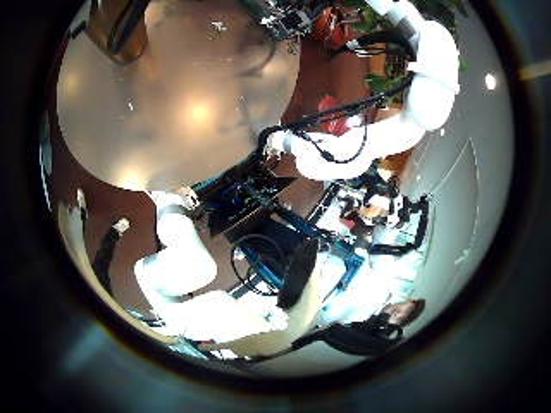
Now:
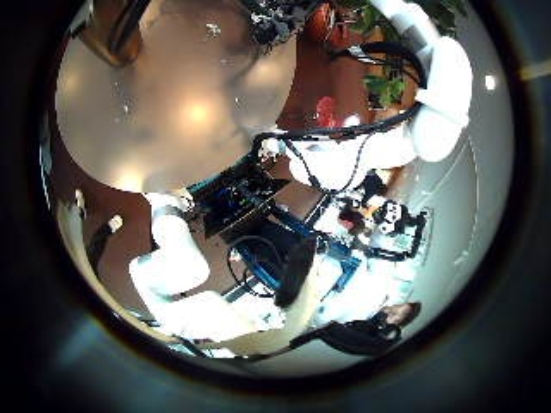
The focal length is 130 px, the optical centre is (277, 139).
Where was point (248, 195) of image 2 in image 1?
[253, 193]
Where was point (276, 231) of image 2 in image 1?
[279, 230]
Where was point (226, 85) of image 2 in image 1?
[232, 83]
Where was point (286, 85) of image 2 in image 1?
[290, 84]
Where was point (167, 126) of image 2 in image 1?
[173, 124]
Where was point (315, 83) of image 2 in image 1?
[317, 82]
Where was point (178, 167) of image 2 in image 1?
[183, 166]
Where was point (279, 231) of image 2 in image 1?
[282, 230]
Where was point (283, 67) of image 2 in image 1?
[287, 66]
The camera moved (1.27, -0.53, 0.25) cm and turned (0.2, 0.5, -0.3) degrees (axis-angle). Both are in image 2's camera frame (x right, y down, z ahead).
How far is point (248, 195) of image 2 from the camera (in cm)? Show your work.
In image 1: (253, 193)
Lens distortion: small
With the camera's turn undone = (253, 193) rotated by (-0.2, -0.5, 0.3) degrees = (252, 193)
Disparity in x = 252 - 248 = 4 px, too small to triangulate
Depth by eye ~ 36.3 cm
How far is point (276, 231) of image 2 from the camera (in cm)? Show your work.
In image 1: (279, 230)
Lens distortion: too large to triangulate
Depth by eye ~ 68.1 cm
